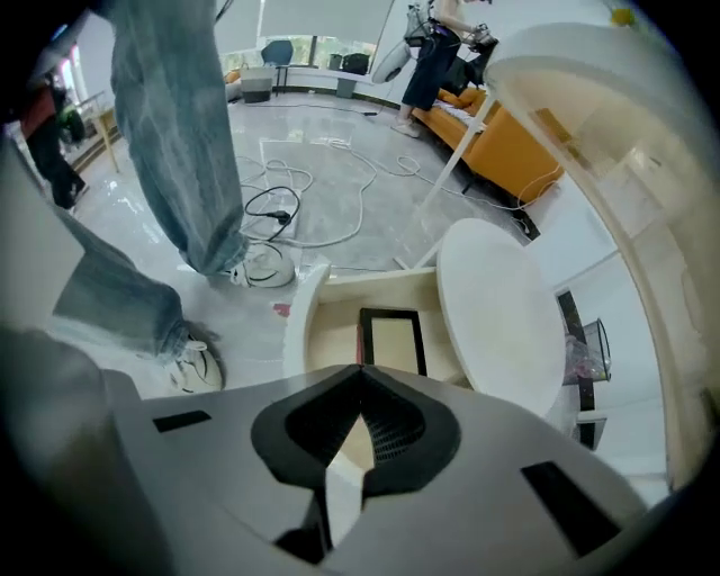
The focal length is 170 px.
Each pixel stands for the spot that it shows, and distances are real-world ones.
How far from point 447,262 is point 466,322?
9.6cm

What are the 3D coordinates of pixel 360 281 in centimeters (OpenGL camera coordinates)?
(-0.2, 0.1, -25.4)

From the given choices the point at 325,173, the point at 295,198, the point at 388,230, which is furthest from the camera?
the point at 325,173

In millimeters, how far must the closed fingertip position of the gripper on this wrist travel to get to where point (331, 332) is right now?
167

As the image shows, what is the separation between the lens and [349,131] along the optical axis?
90.3 cm

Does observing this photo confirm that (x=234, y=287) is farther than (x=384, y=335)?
Yes

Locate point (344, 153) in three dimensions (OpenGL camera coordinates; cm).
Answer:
(-8.6, 64.0, -72.6)

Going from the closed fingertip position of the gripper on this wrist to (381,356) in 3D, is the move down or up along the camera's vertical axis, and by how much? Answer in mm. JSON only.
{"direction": "down", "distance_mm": 62}

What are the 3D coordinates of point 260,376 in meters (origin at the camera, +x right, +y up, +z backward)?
(-0.202, -0.187, -0.284)

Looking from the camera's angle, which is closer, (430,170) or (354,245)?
(354,245)

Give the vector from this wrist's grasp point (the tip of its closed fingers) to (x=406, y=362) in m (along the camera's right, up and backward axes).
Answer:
(0.080, -0.078, -0.152)

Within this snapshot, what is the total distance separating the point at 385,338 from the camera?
0.27 m

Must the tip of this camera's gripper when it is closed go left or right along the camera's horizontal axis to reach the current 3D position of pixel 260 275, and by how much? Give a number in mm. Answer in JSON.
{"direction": "left", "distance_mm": 210}

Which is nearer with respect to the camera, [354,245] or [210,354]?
[210,354]

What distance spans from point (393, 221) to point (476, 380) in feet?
1.71

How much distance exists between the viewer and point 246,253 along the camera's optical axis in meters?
0.32

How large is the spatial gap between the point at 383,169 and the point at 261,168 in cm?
54.2

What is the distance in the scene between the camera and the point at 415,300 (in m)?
0.32

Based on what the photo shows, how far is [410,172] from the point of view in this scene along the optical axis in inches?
30.55

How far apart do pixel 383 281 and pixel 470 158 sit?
93.7 centimetres

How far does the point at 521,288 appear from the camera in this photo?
279 mm

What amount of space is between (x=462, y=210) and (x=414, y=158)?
1.571 feet

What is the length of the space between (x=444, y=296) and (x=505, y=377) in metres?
0.16

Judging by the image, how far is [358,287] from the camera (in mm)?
264

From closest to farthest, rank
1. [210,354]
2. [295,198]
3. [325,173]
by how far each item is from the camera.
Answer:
1. [210,354]
2. [295,198]
3. [325,173]

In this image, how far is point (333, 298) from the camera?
0.27 metres

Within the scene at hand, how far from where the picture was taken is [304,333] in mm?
171
